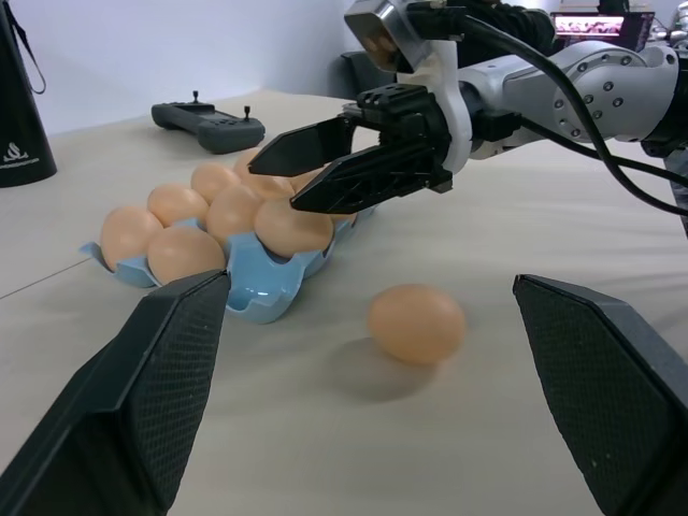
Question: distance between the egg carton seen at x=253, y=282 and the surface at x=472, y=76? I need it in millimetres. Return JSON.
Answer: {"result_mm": 178}

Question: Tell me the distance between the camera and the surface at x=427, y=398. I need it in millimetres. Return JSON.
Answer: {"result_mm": 198}

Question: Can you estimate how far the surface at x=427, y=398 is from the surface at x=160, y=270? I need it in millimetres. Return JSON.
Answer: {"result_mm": 158}

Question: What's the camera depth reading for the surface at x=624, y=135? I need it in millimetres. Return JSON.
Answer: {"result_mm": 257}

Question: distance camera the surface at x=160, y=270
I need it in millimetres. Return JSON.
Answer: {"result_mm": 235}

